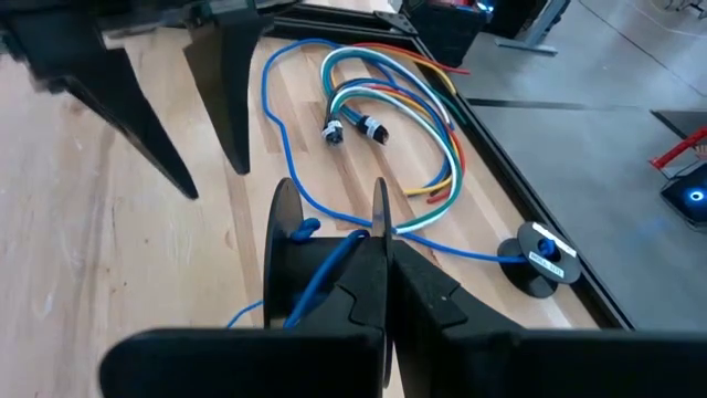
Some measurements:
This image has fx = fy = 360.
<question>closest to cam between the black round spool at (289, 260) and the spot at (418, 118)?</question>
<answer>the black round spool at (289, 260)</answer>
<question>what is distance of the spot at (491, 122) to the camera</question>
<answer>roughly 209.0 cm</answer>
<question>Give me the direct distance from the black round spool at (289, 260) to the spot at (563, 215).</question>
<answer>roughly 195.5 cm</answer>
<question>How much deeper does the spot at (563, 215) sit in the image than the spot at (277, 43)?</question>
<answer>roughly 126.7 cm</answer>
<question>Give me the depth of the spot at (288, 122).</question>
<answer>roughly 39.6 cm</answer>
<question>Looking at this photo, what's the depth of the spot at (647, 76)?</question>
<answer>roughly 336.4 cm</answer>
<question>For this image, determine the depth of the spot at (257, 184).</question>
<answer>roughly 33.2 cm</answer>
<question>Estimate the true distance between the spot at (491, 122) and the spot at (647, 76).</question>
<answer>roughly 247.9 cm</answer>
